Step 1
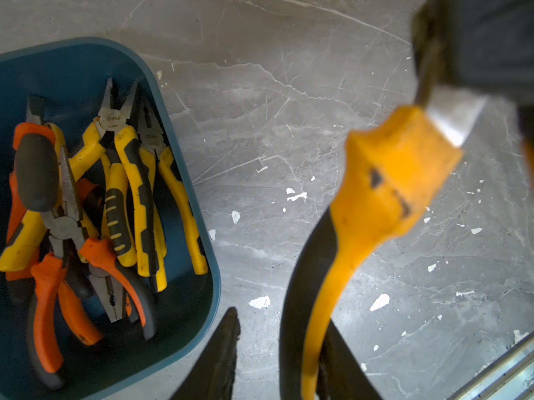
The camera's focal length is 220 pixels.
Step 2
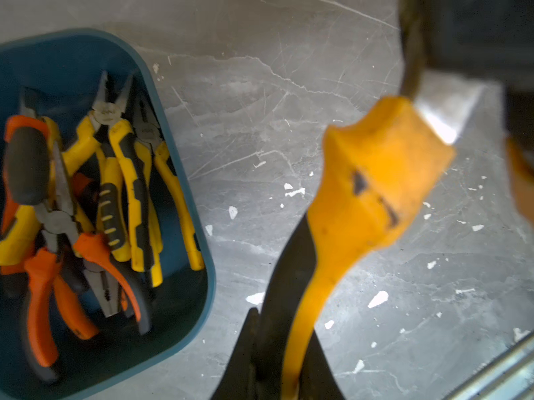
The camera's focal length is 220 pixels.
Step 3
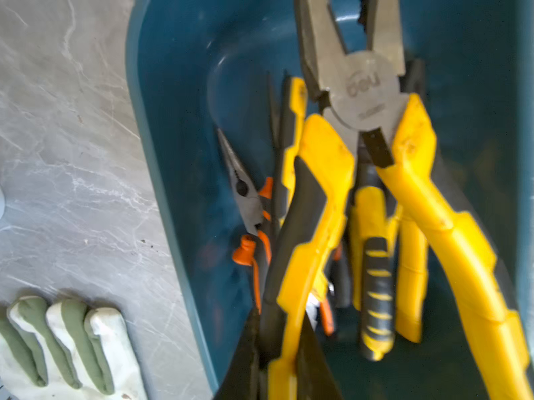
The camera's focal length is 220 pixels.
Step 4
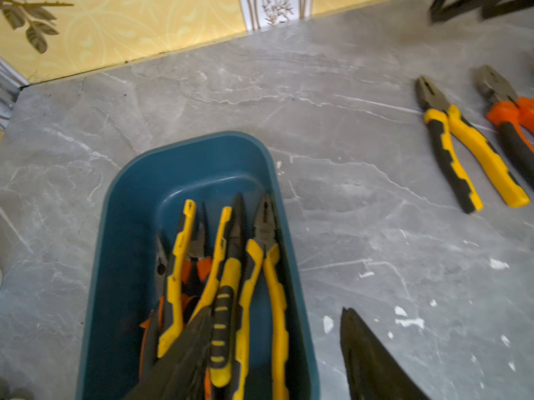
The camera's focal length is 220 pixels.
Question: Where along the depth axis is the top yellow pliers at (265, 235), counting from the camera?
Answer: 226mm

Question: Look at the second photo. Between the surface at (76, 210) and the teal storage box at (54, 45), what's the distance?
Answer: 122mm

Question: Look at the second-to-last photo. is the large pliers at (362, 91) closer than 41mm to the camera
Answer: No

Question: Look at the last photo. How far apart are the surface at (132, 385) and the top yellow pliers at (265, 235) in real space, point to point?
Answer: 161mm

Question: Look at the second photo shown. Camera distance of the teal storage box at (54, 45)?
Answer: 175mm

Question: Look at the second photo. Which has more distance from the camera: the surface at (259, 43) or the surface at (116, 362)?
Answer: The surface at (259, 43)

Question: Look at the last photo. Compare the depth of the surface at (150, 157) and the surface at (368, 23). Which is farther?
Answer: The surface at (368, 23)

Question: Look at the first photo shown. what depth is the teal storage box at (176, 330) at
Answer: 200mm

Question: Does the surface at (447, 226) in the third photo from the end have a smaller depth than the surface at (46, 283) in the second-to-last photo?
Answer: No

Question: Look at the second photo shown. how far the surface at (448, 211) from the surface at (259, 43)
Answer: 296mm

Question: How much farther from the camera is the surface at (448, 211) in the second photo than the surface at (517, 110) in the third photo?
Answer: 181mm

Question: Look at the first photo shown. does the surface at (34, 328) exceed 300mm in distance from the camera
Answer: No

